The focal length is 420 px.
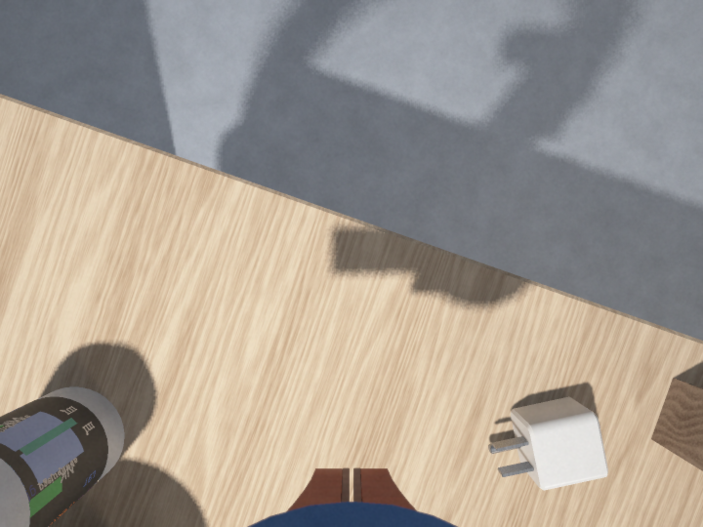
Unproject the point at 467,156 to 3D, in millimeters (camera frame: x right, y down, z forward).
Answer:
(283, -261, 1037)

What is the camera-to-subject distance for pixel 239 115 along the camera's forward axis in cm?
102.9

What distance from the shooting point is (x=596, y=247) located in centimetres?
104.6

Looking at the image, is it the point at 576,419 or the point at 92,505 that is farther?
the point at 92,505

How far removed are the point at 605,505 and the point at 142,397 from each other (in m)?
0.25

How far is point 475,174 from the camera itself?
103.8 cm

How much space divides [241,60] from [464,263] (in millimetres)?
998

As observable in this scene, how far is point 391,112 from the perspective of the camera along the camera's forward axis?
3.386 feet

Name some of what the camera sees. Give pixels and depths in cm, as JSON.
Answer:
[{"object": "plug", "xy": [555, 444], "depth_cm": 19.6}]

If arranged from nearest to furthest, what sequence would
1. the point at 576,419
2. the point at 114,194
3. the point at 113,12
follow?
the point at 576,419, the point at 114,194, the point at 113,12

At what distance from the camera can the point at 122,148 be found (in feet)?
0.71

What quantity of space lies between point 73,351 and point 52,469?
67 millimetres

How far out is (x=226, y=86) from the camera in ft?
3.37

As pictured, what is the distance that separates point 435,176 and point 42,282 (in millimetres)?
925

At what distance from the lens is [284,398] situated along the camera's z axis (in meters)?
0.22

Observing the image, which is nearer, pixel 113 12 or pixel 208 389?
pixel 208 389

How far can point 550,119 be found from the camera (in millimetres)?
1036

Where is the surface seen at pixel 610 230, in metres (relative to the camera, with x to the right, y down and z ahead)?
(0.638, -0.081, 1.046)
